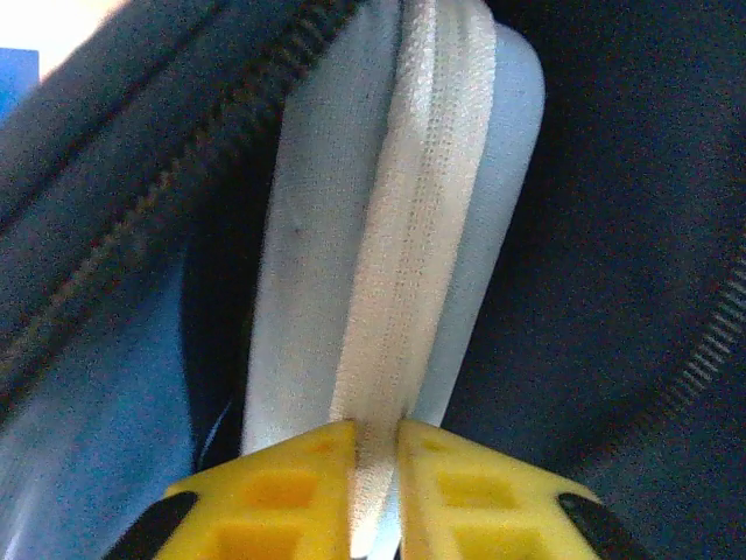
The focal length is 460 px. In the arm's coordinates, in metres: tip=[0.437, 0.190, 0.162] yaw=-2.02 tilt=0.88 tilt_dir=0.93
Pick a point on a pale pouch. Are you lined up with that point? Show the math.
Pale pouch: at (304, 233)
Spot straight below the gripper: (377, 443)
Error right in the image ≈ -0.015 m
Error up in the image ≈ 0.042 m
Image right, in the arm's axes = (cos(yaw), sin(yaw)) = (cos(-2.02), sin(-2.02)) = (-0.434, -0.901)
Image up, in the arm's axes = (-sin(yaw), cos(yaw)) = (0.901, -0.434)
Move = error right × image right + error up × image up = -0.015 × (-0.434, -0.901) + 0.042 × (0.901, -0.434) = (0.044, -0.005) m
Target = tip + move = (0.437, 0.190) + (0.044, -0.005) = (0.481, 0.185) m
Distance to move = √(0.044² + (-0.005)²) = 0.044 m
Lined up (within 0.02 m)? 0.044 ≥ 0.02, so no
